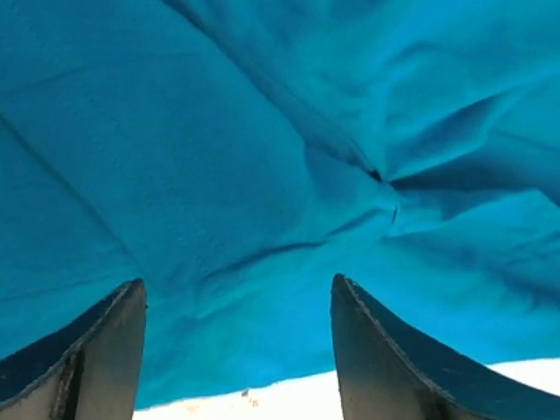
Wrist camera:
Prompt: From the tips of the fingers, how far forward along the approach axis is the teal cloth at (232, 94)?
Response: ~5.6 centimetres

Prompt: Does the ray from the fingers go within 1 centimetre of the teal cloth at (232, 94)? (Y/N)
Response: N

